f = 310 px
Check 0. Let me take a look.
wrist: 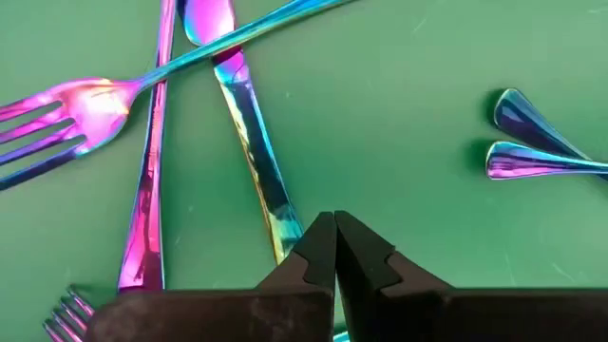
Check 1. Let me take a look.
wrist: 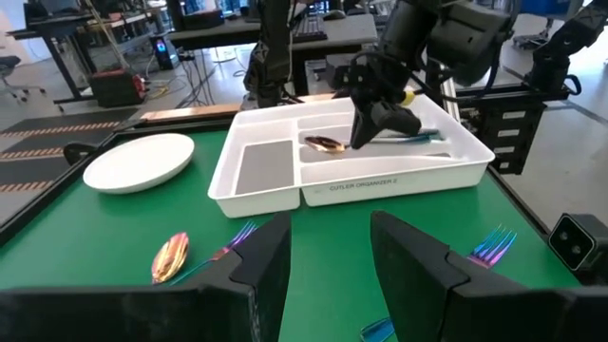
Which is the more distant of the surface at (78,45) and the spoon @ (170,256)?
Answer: The surface at (78,45)
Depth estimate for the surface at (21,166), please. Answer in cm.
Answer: 275.6 cm
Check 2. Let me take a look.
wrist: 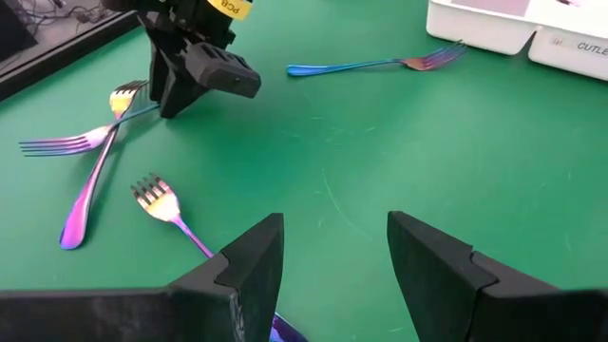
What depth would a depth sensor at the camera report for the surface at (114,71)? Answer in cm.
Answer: 37.2 cm
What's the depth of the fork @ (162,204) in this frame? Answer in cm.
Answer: 24.5 cm
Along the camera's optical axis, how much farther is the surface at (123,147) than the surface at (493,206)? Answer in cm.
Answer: 4.8 cm
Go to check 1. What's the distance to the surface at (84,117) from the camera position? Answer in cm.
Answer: 368.2 cm
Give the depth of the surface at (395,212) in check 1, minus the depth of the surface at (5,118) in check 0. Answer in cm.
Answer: 31.0 cm
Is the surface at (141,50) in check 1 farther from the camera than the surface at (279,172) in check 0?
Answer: Yes
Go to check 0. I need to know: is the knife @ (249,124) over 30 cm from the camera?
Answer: No
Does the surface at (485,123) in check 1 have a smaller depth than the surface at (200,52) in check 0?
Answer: No
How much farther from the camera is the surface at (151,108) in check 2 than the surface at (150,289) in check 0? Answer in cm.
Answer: 18.7 cm
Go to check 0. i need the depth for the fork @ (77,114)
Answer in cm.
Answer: 11.7 cm
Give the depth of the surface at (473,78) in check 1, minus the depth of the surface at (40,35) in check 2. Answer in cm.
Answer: -201.7 cm
